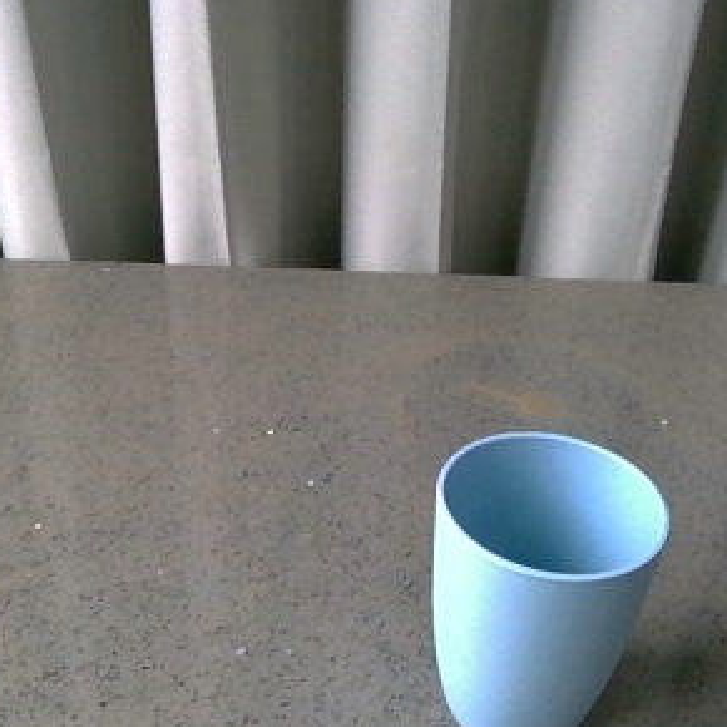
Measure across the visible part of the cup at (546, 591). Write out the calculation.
Actual size ≈ 6.9 cm
Opposite edges: (434, 591), (645, 591)
Size in the image = 645 − 434 = 211 px
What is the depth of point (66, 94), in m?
0.657
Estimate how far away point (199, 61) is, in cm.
61.9
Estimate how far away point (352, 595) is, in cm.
44.1
